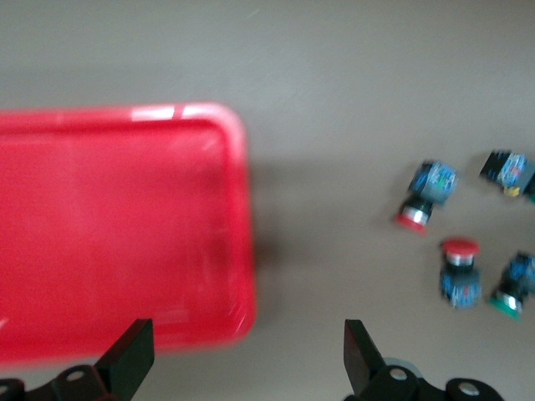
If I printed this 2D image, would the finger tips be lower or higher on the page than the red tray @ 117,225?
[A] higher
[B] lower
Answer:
[B]
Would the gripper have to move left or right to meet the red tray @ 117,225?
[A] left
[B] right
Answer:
[A]
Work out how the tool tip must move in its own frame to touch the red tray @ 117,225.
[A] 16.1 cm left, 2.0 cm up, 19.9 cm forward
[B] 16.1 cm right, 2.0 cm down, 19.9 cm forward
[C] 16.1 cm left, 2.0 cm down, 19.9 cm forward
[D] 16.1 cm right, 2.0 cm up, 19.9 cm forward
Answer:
[A]
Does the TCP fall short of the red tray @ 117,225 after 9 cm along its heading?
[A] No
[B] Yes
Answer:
[B]
